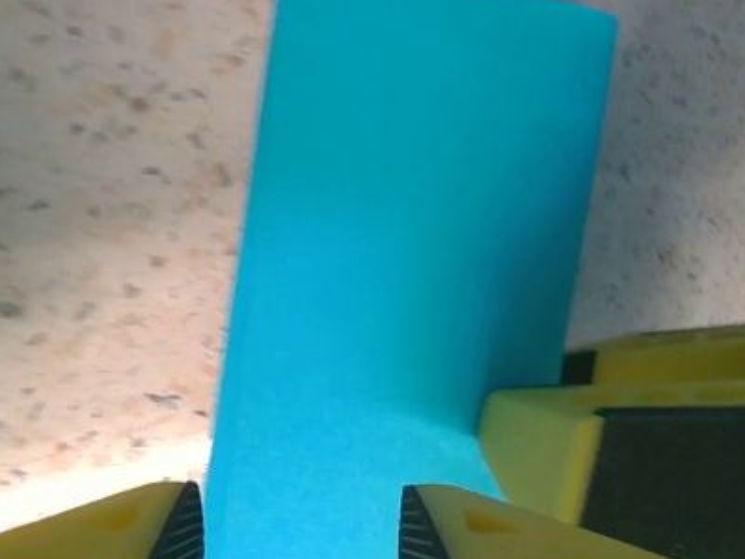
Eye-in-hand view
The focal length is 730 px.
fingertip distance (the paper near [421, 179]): 8.9 cm.
